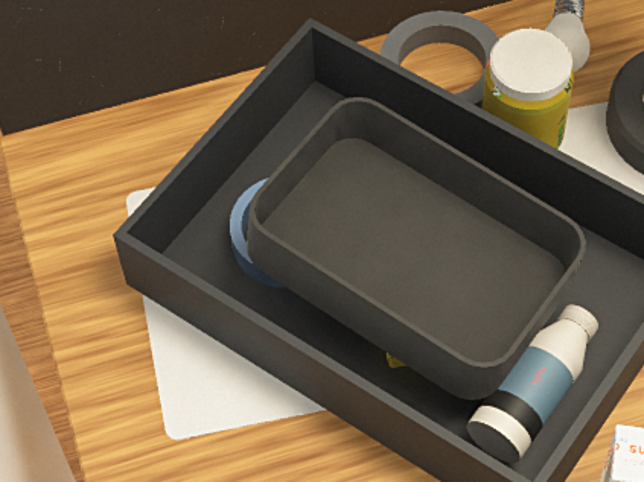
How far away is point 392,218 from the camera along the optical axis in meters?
1.23

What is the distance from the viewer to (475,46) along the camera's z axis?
4.498 ft

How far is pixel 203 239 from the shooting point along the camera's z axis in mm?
1285

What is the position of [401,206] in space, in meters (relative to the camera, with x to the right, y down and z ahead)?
(0.062, -0.028, 1.235)

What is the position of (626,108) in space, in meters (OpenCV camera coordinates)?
(0.253, -0.110, 1.301)

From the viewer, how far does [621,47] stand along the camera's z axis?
1.38 metres

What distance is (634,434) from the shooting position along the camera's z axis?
3.320ft

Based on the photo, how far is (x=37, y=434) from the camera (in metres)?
1.58

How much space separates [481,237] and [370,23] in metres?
0.54

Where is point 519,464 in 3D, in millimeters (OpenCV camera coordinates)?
(148, 168, 1169)

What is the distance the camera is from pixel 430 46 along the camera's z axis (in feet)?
4.56

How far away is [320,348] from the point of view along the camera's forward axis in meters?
1.23

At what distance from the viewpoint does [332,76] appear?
134.5 cm

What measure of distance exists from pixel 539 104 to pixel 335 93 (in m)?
0.20
